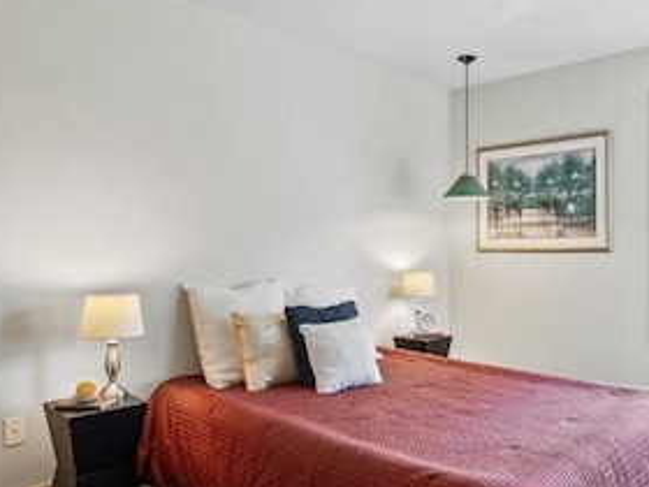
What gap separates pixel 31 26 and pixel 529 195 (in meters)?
3.45

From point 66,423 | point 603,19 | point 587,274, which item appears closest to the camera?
point 66,423

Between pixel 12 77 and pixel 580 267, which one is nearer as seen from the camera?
pixel 12 77

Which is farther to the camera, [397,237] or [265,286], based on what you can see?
[397,237]

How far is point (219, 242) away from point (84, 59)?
1.18 meters

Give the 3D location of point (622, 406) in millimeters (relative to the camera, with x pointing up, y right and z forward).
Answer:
(-712, 1305, 2544)

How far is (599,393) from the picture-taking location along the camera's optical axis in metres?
2.76

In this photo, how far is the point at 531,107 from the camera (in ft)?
15.3

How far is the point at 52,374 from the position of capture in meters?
3.07

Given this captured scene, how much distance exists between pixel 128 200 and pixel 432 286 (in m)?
2.27

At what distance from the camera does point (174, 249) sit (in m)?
3.50

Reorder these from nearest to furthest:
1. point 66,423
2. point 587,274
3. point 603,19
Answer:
point 66,423 < point 603,19 < point 587,274

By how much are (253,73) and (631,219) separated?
2.71 m

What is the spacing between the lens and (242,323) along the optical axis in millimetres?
3270

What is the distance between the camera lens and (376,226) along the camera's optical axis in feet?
15.0

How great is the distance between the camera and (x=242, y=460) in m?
2.63

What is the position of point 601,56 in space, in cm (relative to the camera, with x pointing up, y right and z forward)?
(133, 199, 419)

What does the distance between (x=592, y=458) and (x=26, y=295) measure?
2.52 meters

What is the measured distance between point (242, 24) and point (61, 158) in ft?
4.49

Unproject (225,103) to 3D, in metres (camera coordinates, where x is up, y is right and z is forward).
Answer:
(0.83, -0.56, 3.71)

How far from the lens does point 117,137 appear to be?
3276 millimetres

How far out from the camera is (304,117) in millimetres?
4115

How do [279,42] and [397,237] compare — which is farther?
[397,237]
